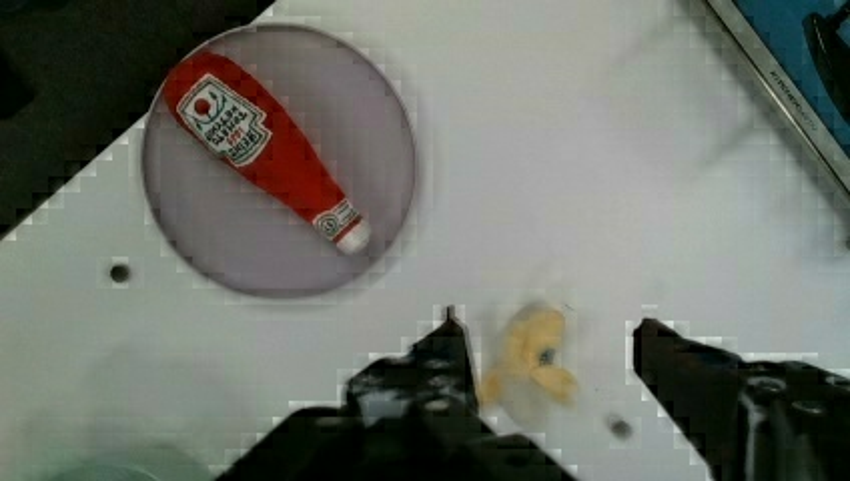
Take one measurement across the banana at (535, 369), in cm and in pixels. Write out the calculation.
Physical size ~ 11.0 cm
Edge pixels: (514, 419), (561, 310)
Size in the image = sqrt((561 - 514)**2 + (419 - 310)**2) = 119 px
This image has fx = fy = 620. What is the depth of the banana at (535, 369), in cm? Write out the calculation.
Distance from the camera = focal length * physical size / size in the image = 620 * 11.0 / 119 = 57.3 cm
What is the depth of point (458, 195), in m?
0.577
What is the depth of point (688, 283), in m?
0.588
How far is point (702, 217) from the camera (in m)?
0.587
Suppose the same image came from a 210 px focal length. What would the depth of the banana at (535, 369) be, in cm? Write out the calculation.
Distance from the camera = focal length * physical size / size in the image = 210 * 11.0 / 119 = 19.4 cm
